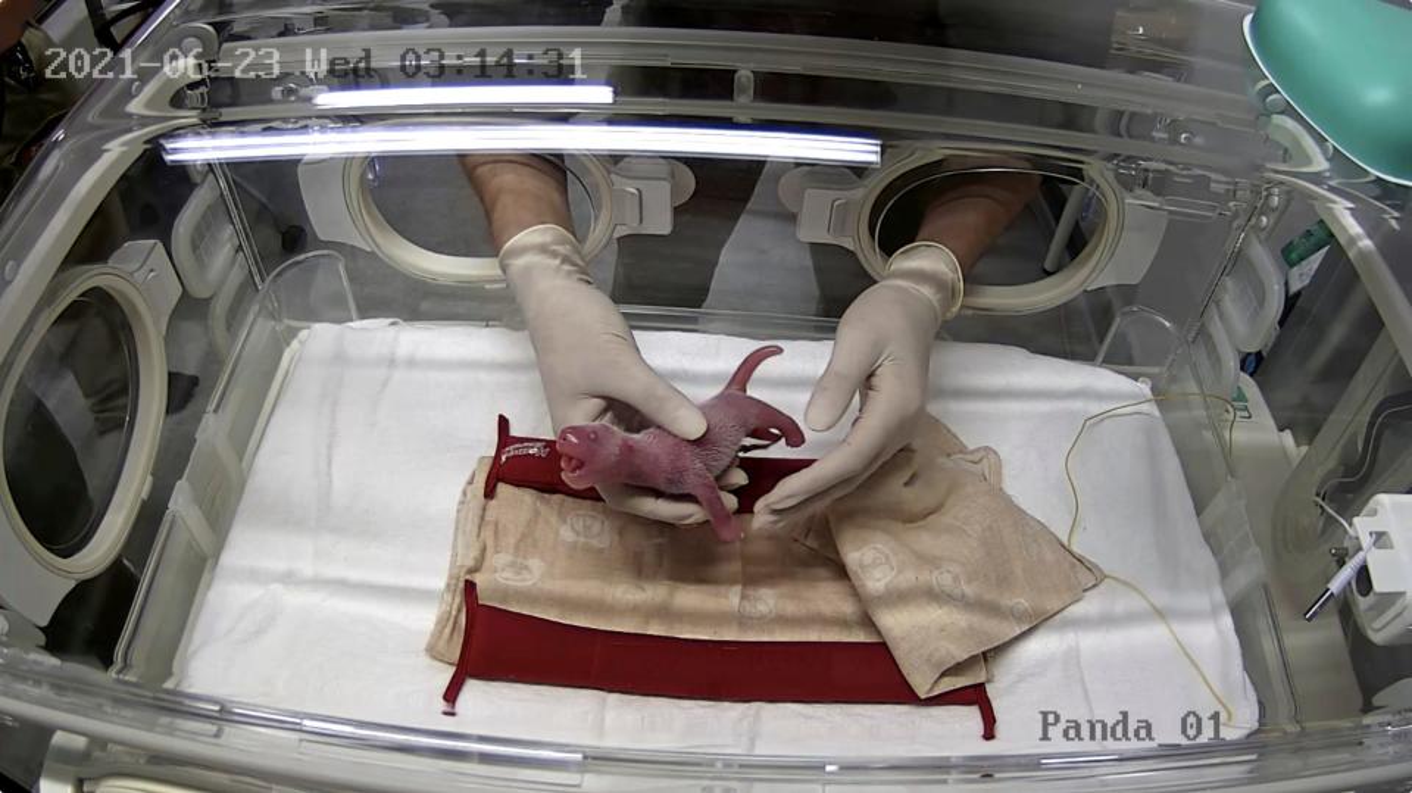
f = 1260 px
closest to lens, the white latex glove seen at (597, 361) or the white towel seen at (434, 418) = white latex glove
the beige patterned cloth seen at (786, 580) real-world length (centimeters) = 39.1
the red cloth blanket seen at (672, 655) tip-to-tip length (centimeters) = 32.0
